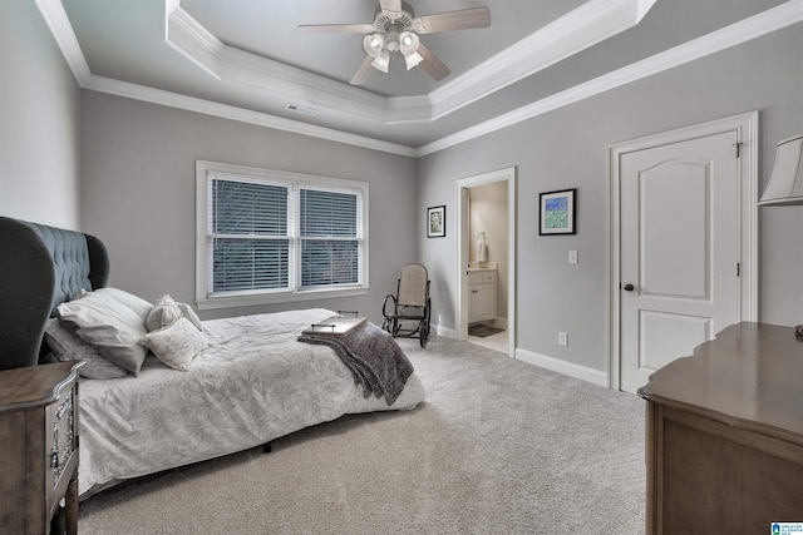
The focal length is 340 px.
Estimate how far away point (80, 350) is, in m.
1.636
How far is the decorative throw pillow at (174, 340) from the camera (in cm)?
191.0
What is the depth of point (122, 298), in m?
2.207
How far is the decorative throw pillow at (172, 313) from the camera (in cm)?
212.3
